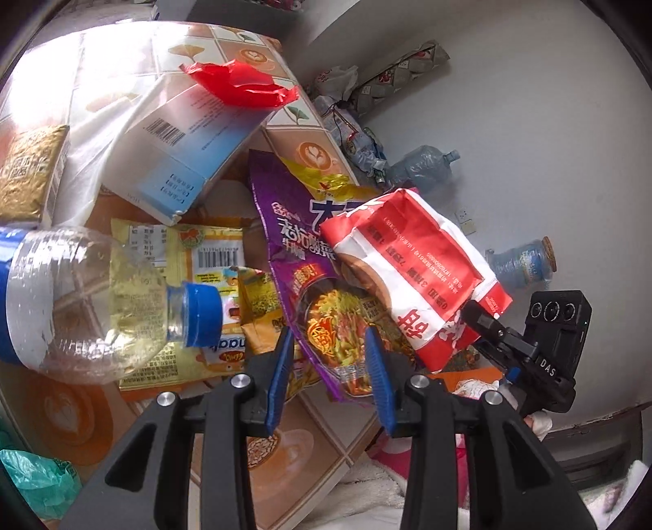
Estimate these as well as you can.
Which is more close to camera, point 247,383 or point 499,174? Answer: It looks like point 247,383 is nearer.
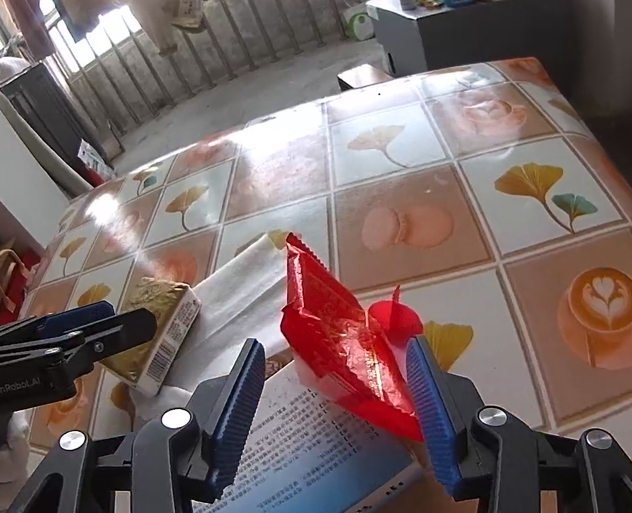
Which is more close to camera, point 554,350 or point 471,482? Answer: It looks like point 471,482 is nearer.
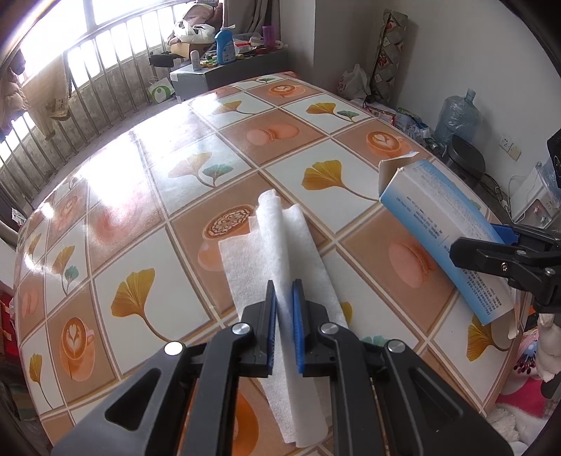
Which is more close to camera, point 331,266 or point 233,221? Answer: It looks like point 331,266 is nearer.
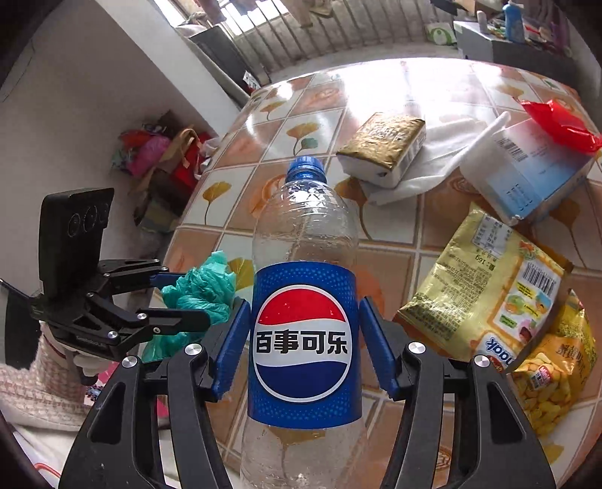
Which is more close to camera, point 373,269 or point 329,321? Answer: It looks like point 329,321 is nearer.
